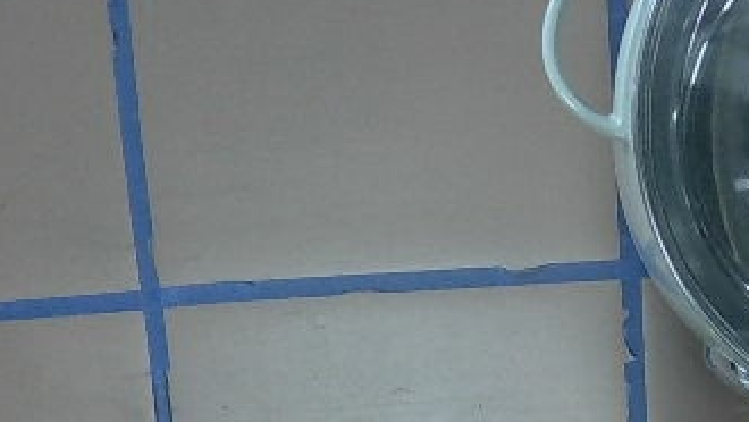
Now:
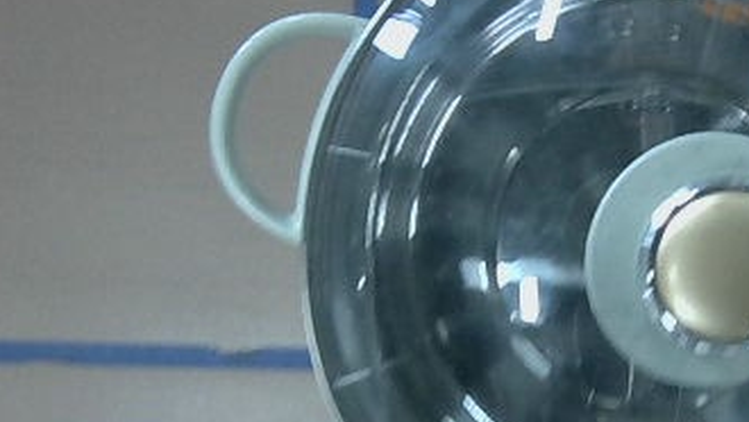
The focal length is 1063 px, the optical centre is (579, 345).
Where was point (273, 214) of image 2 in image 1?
[596, 111]
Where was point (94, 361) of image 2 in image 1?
[403, 286]
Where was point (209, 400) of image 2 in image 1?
[503, 312]
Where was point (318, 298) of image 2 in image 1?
[645, 179]
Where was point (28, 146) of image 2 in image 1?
[335, 103]
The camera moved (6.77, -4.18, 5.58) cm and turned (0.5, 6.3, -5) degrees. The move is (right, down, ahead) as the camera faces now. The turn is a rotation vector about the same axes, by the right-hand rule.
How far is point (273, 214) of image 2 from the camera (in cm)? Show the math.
In image 1: (596, 111)
Lens distortion: small
With the camera's turn undone = (596, 111) rotated by (-0.5, -6.3, 5) degrees = (499, 117)
Parallax in x = 499 - 273 = 226 px
Pixels from centre = 499 - 579 = -80 px
Depth = (focal length · move right - pixels from centre · move ahead) / parallax = (1063 · 6.77 - (-80) · 5.58) / 226 = (7196.51 - (-446.4)) / 226 = 7642.91 / 226 = 33.8 cm
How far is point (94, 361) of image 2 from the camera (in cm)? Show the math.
In image 1: (403, 286)
Lens distortion: small
With the camera's turn undone = (403, 286) rotated by (-0.5, -6.3, 5) degrees = (286, 273)
Parallax in x = 286 - 94 = 192 px
Pixels from centre = 286 - 579 = -293 px
Depth = (focal length · move right - pixels from centre · move ahead) / parallax = (1063 · 6.77 - (-293) · 5.58) / 192 = (7196.51 - (-1634.94)) / 192 = 8831.45 / 192 = 46.0 cm
